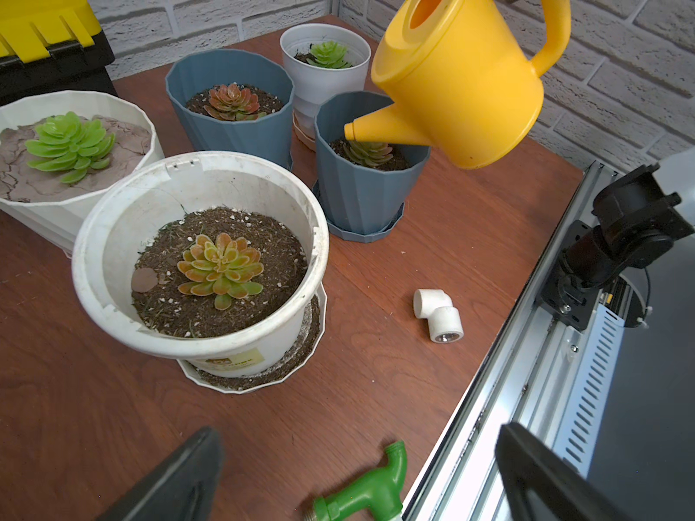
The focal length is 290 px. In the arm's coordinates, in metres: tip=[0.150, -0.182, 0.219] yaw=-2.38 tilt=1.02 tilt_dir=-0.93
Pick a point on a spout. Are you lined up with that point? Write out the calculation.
Spout: at (386, 125)
Where the gripper would land if lowered vertically: (317, 449)
Offset right in the image ≈ 0.034 m
Offset up in the image ≈ 0.234 m
Image right, in the arm's axes = (cos(yaw), sin(yaw)) = (cos(-2.38), sin(-2.38)) = (-0.724, -0.690)
Image up, in the arm's axes = (-sin(yaw), cos(yaw)) = (0.690, -0.724)
Move = offset right · image right + offset up · image up = 0.034 · (-0.724, -0.690) + 0.234 · (0.690, -0.724) = (0.137, -0.193) m
Goal = tip + move = (0.150, -0.182) + (0.137, -0.193) = (0.287, -0.375) m
Length of the move = √(0.137² + (-0.193)²) = 0.237 m
Lined up (within 0.02 m)? 0.237 ≥ 0.02, so no
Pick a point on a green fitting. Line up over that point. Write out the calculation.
Green fitting: at (372, 492)
Where the gripper would land if lowered vertically: (317, 449)
Offset right in the image ≈ 0.048 m
Offset up in the image ≈ -0.031 m
Image right, in the arm's axes = (cos(yaw), sin(yaw)) = (cos(-2.38), sin(-2.38)) = (-0.724, -0.690)
Image up, in the arm's axes = (-sin(yaw), cos(yaw)) = (0.690, -0.724)
Move = offset right · image right + offset up · image up = 0.048 · (-0.724, -0.690) + (-0.031) · (0.690, -0.724) = (-0.056, -0.011) m
Goal = tip + move = (0.150, -0.182) + (-0.056, -0.011) = (0.094, -0.193) m
Length of the move = √((-0.056)² + (-0.011)²) = 0.057 m
Lined up before moving (within 0.02 m)? 0.057 ≥ 0.02, so no
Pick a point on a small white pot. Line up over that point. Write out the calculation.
Small white pot: at (53, 219)
Where the gripper would land if lowered vertically: (317, 449)
Offset right in the image ≈ -0.228 m
Offset up in the image ≈ 0.149 m
Image right, in the arm's axes = (cos(yaw), sin(yaw)) = (cos(-2.38), sin(-2.38)) = (-0.724, -0.690)
Image up, in the arm's axes = (-sin(yaw), cos(yaw)) = (0.690, -0.724)
Move = offset right · image right + offset up · image up = -0.228 · (-0.724, -0.690) + 0.149 · (0.690, -0.724) = (0.268, 0.049) m
Goal = tip + move = (0.150, -0.182) + (0.268, 0.049) = (0.418, -0.133) m
Length of the move = √(0.268² + 0.049²) = 0.272 m
Lined up before moving (within 0.02 m)? 0.272 ≥ 0.02, so no
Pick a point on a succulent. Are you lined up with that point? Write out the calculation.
Succulent: at (74, 145)
Where the gripper would land if lowered vertically: (317, 449)
Offset right in the image ≈ -0.233 m
Offset up in the image ≈ 0.212 m
Image right, in the arm's axes = (cos(yaw), sin(yaw)) = (cos(-2.38), sin(-2.38)) = (-0.724, -0.690)
Image up, in the arm's axes = (-sin(yaw), cos(yaw)) = (0.690, -0.724)
Move = offset right · image right + offset up · image up = -0.233 · (-0.724, -0.690) + 0.212 · (0.690, -0.724) = (0.315, 0.007) m
Goal = tip + move = (0.150, -0.182) + (0.315, 0.007) = (0.465, -0.175) m
Length of the move = √(0.315² + 0.007²) = 0.315 m
Lined up (within 0.02 m)? 0.315 ≥ 0.02, so no
